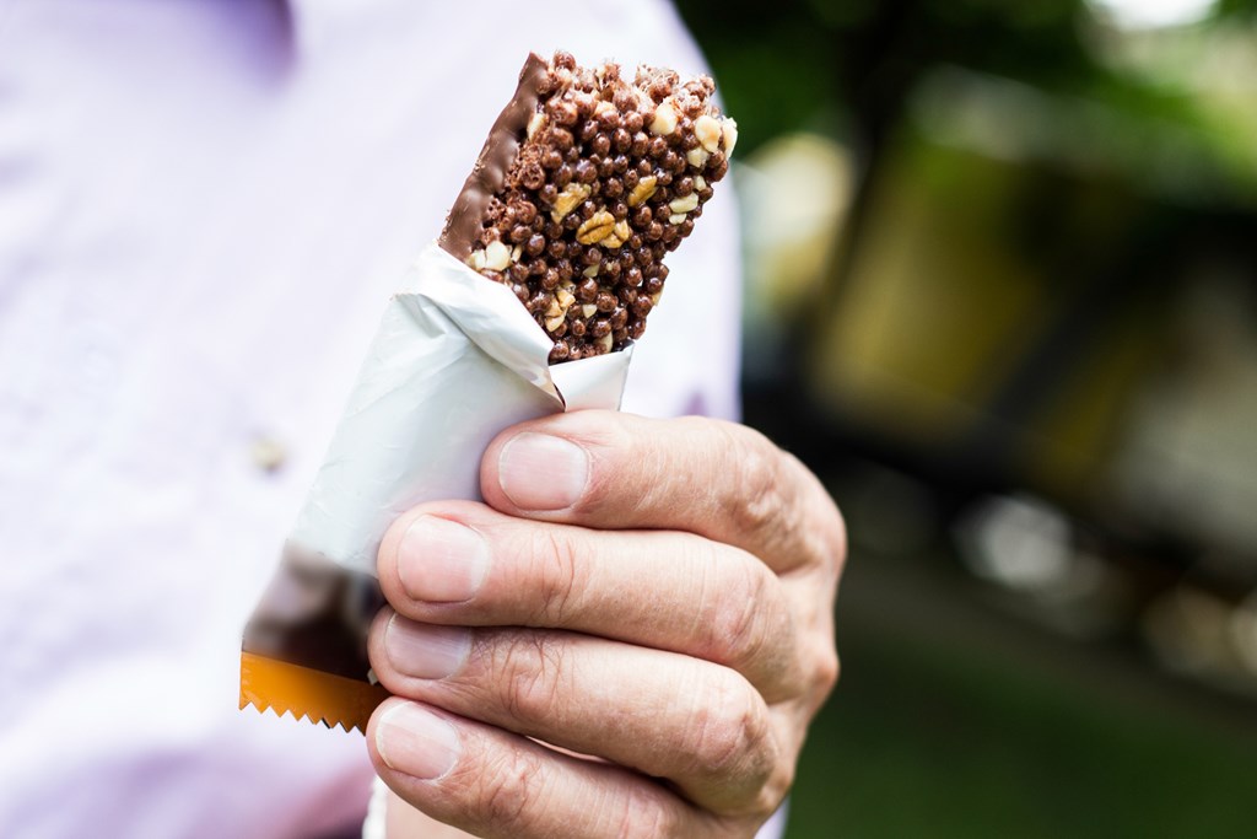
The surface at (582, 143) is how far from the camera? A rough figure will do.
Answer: around 29 centimeters
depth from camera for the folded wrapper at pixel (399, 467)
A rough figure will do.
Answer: around 29 centimeters
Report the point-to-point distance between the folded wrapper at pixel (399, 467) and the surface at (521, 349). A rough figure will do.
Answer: around 3 centimeters
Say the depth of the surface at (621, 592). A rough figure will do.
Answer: around 30 centimeters
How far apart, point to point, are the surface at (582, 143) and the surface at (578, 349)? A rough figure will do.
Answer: around 4 centimeters
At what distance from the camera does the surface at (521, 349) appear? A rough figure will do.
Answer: around 29 centimeters
